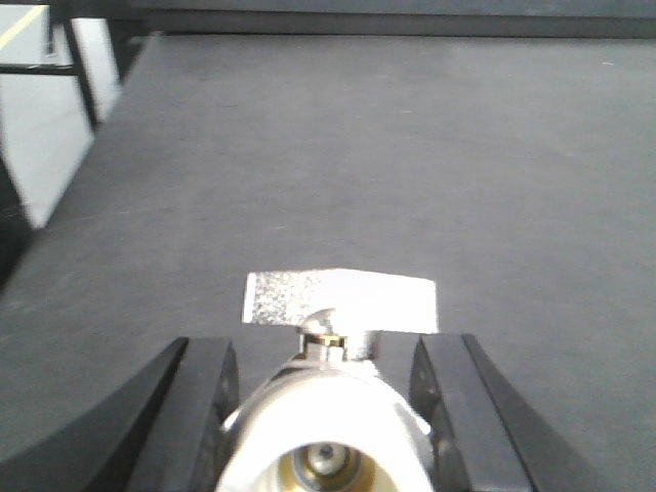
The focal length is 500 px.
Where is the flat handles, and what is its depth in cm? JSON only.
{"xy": [338, 299], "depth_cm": 12.2}
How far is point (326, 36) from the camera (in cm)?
95.8
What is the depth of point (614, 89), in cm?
78.6
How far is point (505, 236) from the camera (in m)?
0.53
